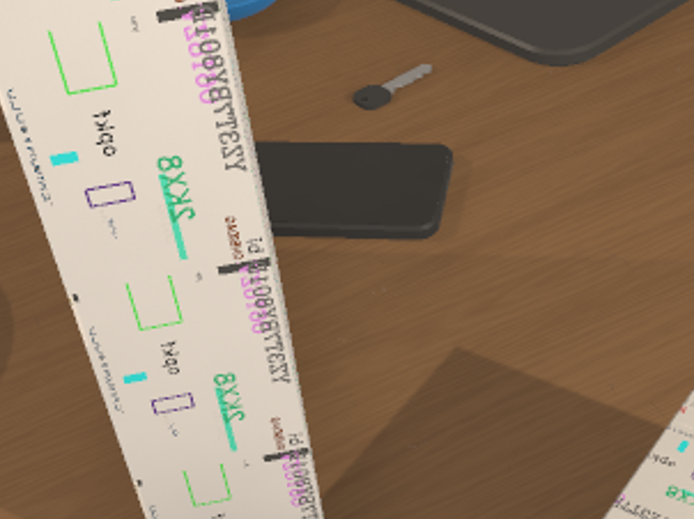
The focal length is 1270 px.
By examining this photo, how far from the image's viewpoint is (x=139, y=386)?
1.254 ft

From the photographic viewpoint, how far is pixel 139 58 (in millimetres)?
316

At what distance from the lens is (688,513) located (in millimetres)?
368

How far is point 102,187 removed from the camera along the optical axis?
0.337m

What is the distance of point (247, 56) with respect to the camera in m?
0.734

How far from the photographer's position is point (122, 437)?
39.4 centimetres

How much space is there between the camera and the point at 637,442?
47.5cm
